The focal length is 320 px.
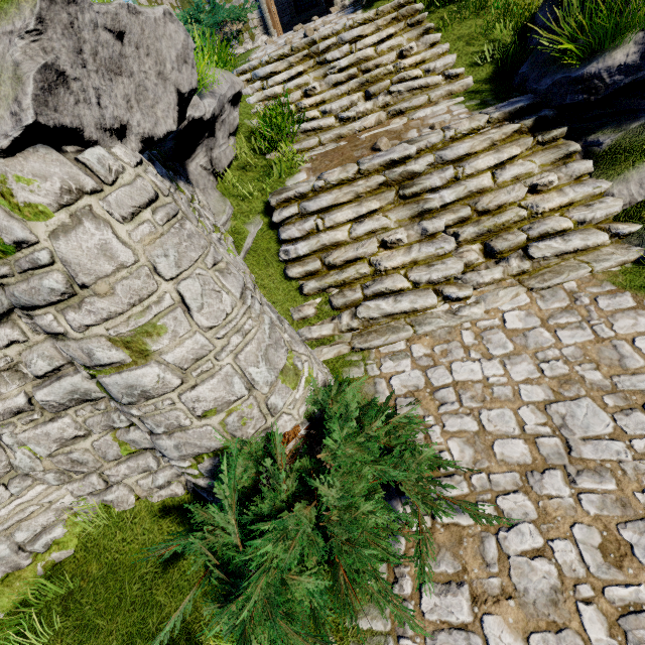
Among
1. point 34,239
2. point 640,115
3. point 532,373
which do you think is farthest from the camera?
point 640,115

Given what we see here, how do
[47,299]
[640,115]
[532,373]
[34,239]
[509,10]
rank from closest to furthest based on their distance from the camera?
[34,239], [47,299], [532,373], [640,115], [509,10]

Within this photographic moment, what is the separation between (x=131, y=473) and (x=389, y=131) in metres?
6.86

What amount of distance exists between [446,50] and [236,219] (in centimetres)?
569

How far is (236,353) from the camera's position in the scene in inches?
118

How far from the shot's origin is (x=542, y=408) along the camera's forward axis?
11.4 ft

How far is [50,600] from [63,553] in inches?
15.8

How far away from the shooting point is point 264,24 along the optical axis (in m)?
9.99

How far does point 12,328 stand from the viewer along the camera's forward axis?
2.65 metres

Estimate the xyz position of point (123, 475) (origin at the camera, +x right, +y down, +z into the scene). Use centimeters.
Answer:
(-214, 164, 347)

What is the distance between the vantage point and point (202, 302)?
2.77 metres

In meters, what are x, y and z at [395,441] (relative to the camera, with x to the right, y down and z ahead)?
(0.76, 1.23, 3.33)

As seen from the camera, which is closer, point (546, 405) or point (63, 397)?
point (63, 397)

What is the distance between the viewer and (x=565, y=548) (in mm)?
2623

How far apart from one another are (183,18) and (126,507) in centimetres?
1082

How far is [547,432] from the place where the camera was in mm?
3303

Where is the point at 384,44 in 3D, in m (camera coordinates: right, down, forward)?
(1.35, -6.03, 7.00)

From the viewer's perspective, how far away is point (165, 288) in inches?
103

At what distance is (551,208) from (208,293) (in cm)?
496

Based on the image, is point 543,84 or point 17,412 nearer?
point 17,412

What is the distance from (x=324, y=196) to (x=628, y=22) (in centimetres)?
438

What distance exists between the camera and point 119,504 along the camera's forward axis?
3.63 metres

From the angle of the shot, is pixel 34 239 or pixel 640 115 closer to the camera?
pixel 34 239
